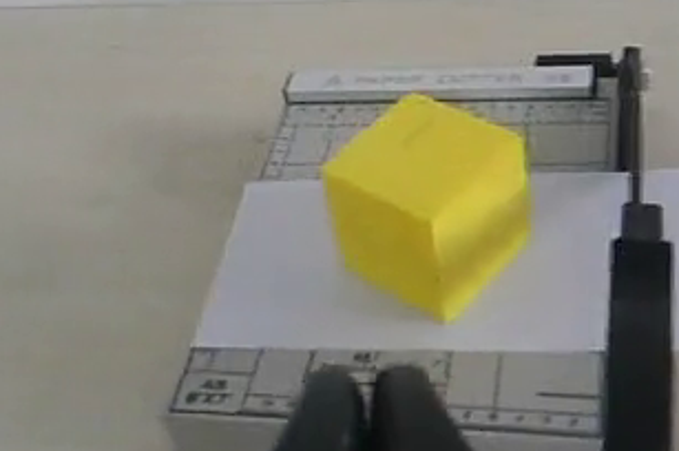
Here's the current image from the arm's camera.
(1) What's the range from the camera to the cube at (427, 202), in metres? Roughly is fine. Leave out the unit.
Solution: 0.42
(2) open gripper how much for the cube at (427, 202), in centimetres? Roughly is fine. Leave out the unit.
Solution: 9
